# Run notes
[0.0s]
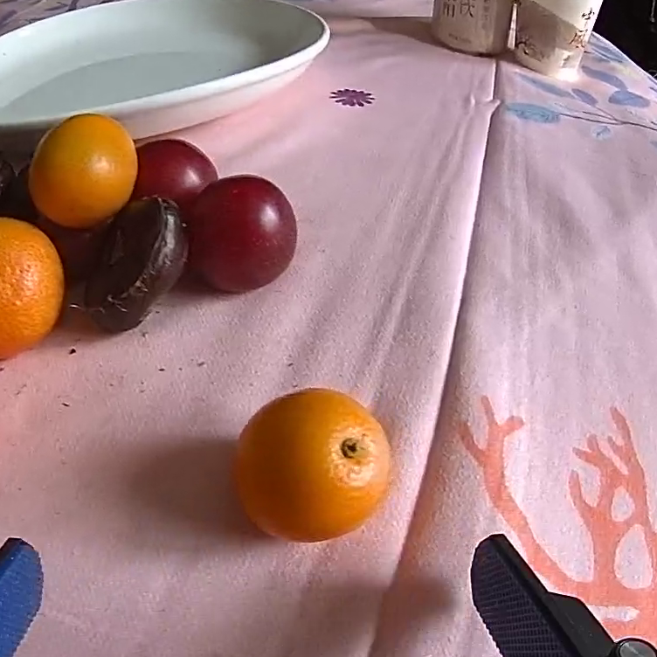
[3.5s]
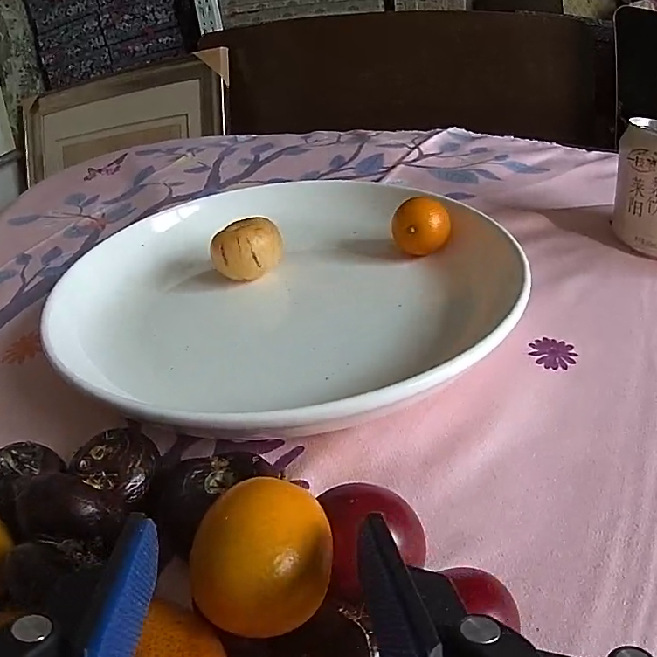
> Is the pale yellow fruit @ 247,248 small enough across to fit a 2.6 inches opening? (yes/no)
Yes
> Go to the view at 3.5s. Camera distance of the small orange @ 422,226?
About 11.6 inches
